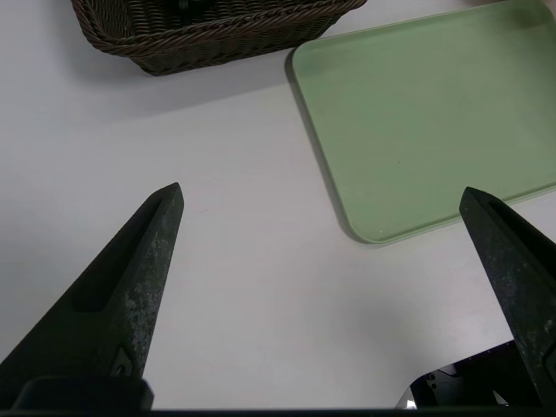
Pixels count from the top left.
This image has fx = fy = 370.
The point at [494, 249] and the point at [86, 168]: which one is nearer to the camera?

point at [494, 249]

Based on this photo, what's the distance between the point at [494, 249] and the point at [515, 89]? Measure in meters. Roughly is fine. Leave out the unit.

0.49

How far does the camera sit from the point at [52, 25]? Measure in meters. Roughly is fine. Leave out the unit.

0.48

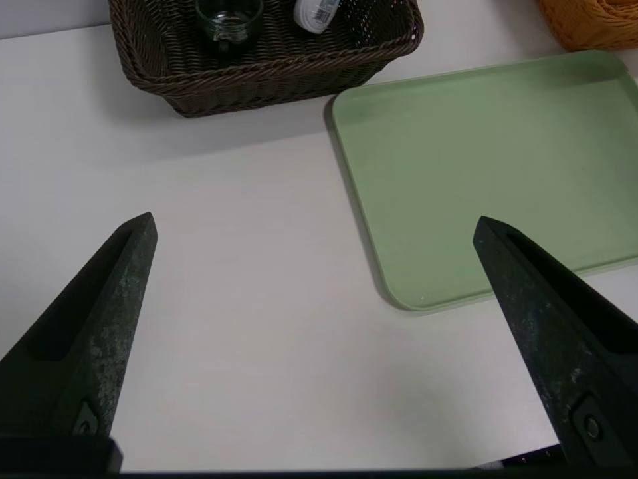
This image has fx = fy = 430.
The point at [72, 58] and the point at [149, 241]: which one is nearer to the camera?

point at [149, 241]

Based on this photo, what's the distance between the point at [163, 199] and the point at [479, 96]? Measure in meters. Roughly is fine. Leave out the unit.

0.40

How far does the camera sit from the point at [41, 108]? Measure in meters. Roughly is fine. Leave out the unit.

0.47

